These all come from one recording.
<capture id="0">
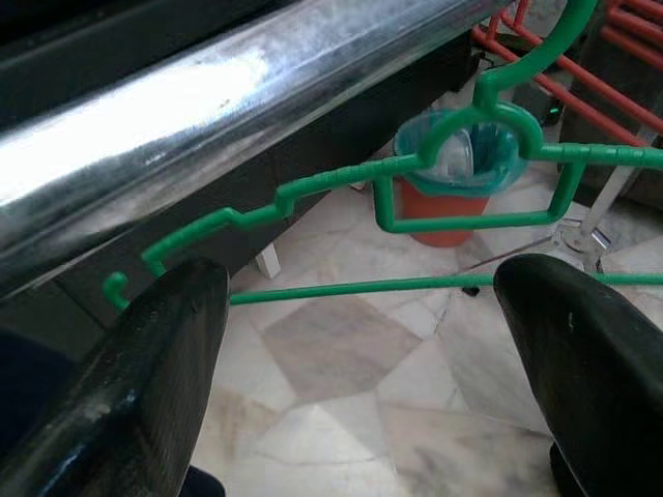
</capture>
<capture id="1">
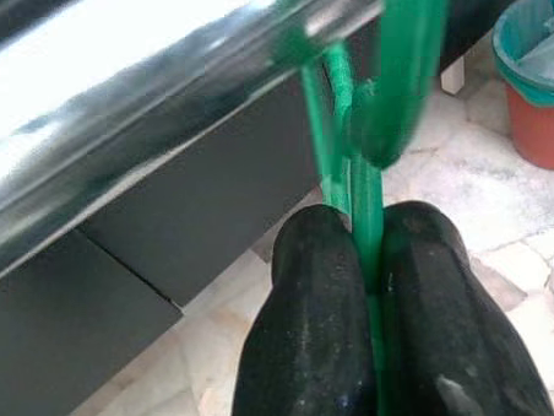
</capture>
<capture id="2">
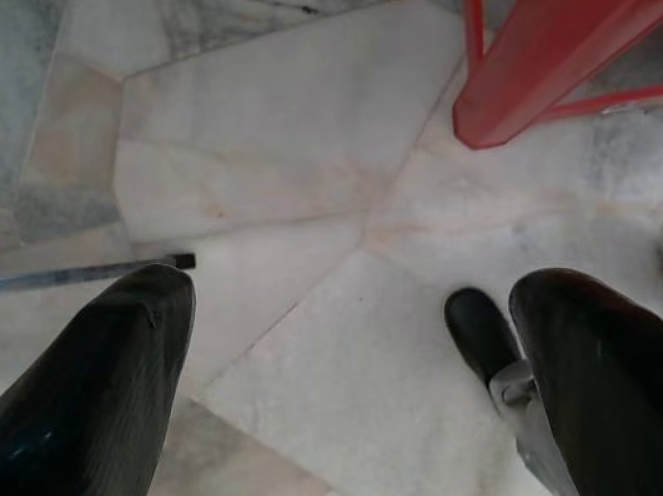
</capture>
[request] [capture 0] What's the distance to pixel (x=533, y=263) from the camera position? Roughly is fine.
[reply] 90mm
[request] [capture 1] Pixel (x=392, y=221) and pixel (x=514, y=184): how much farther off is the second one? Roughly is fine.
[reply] 862mm
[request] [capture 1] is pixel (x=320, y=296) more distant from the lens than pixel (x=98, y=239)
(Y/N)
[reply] N
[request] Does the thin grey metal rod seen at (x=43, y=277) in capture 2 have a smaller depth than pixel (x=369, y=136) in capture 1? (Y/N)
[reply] N
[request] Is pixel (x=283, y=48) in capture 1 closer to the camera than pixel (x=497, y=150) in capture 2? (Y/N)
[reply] Y
